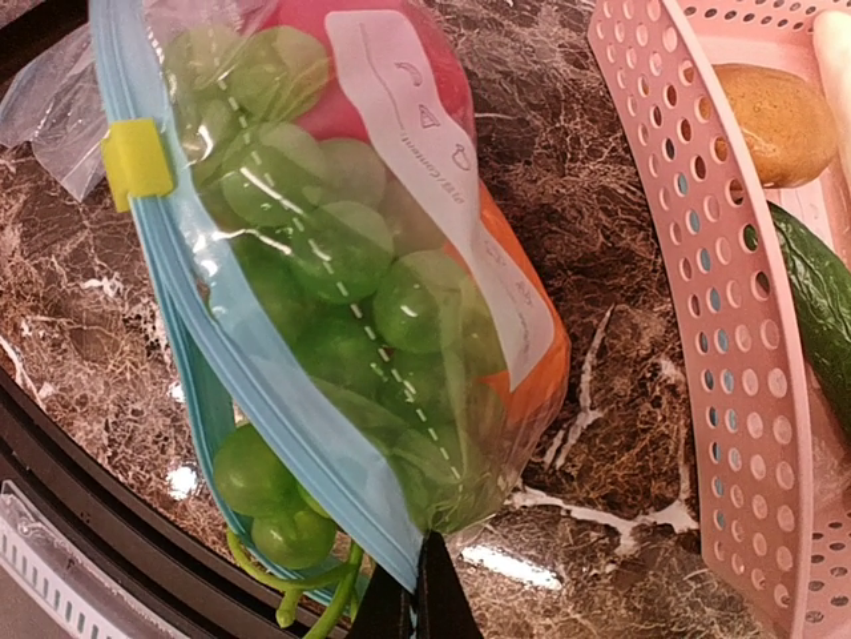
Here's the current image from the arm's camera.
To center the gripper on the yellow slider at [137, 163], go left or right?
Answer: left
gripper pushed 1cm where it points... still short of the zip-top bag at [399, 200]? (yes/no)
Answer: yes
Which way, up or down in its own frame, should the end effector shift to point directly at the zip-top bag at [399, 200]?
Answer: up
